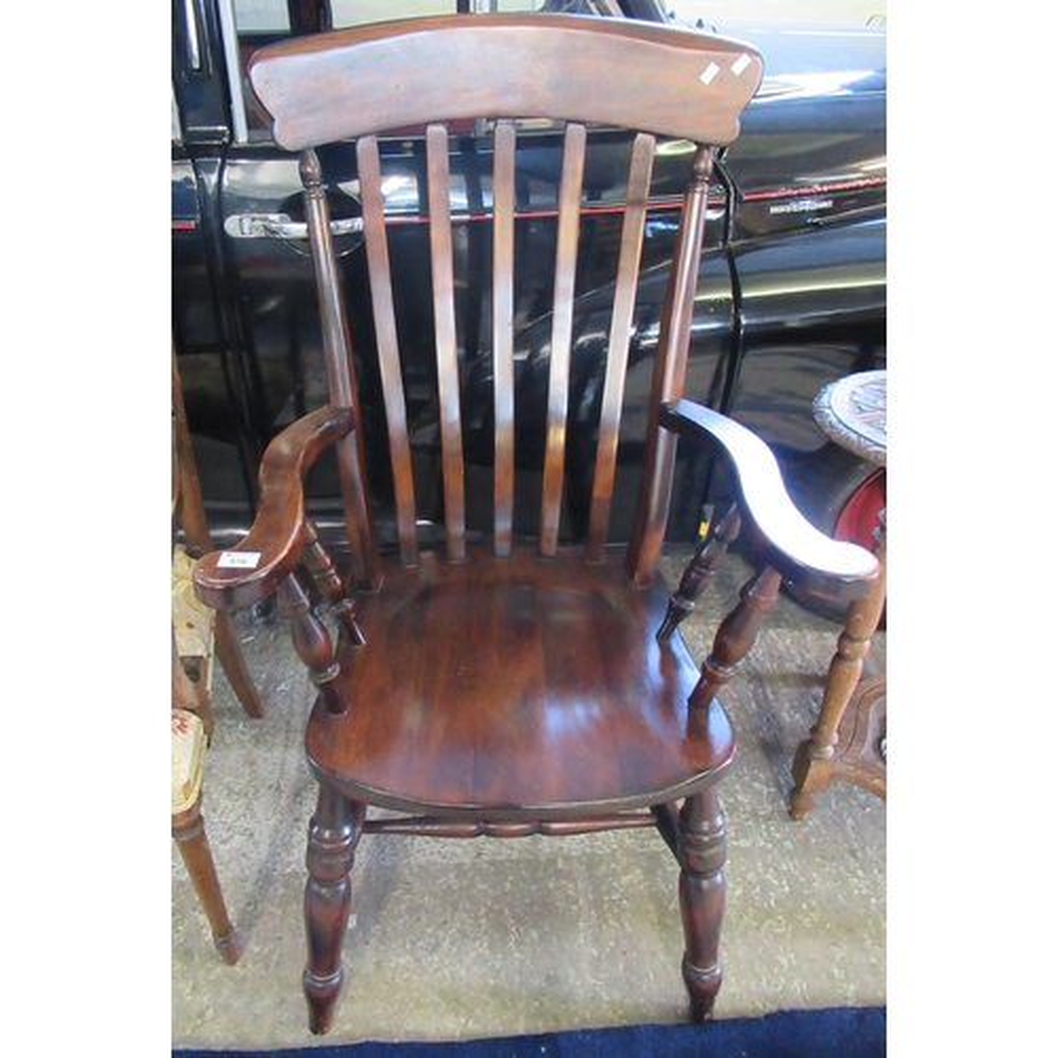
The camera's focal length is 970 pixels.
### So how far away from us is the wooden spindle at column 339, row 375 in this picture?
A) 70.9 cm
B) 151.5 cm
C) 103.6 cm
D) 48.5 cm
C) 103.6 cm

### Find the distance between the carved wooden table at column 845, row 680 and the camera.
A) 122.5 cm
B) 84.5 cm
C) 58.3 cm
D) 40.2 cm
A) 122.5 cm

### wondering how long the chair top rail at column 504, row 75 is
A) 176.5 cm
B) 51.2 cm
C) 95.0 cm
B) 51.2 cm

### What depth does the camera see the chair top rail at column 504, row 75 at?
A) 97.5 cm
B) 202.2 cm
A) 97.5 cm

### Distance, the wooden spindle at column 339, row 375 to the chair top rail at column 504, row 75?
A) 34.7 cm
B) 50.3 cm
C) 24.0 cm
A) 34.7 cm

